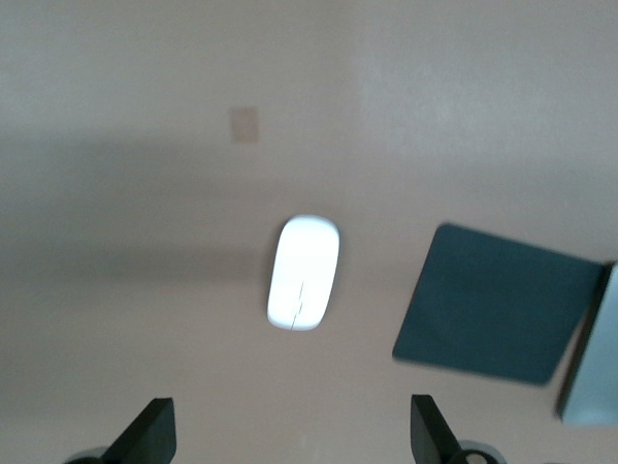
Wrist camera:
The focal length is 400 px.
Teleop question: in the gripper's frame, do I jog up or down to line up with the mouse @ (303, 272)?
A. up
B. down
A
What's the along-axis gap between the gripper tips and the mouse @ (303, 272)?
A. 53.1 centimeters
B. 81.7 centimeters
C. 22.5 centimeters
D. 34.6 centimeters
C
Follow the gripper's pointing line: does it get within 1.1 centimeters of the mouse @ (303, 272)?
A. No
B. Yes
A
